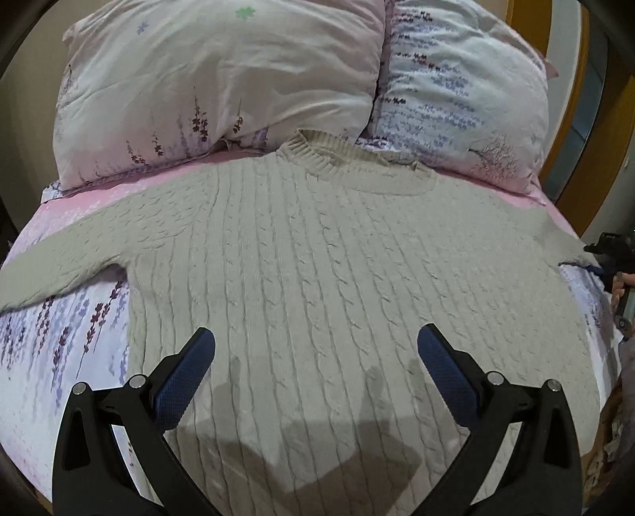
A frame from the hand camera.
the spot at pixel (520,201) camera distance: 362 millimetres
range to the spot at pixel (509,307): 179 millimetres
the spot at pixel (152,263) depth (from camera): 160 millimetres
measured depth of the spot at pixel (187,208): 219 millimetres
